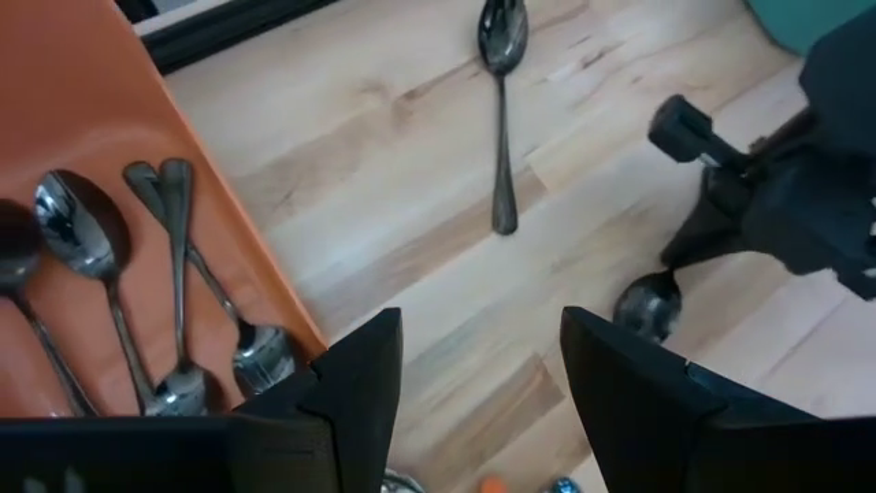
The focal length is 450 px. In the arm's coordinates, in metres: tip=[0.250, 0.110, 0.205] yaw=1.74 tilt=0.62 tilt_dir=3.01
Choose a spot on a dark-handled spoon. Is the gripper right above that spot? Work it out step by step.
Dark-handled spoon: pixel (19, 228)
Where the gripper would land: (396, 348)
Error right in the image ≈ -0.233 m
Error up in the image ≈ 0.070 m
Image right, in the arm's axes = (cos(yaw), sin(yaw)) = (cos(1.74), sin(1.74)) = (-0.168, 0.986)
Image up, in the arm's axes = (-sin(yaw), cos(yaw)) = (-0.986, -0.168)
Move = error right × image right + error up × image up = -0.233 × (-0.168, 0.986) + 0.070 × (-0.986, -0.168) = (-0.030, -0.241) m
New position = tip + move = (0.250, 0.110) + (-0.030, -0.241) = (0.220, -0.131) m
Length of the move = √((-0.030)² + (-0.241)²) = 0.243 m
Lined up (within 0.02 m)? 0.243 ≥ 0.02, so no
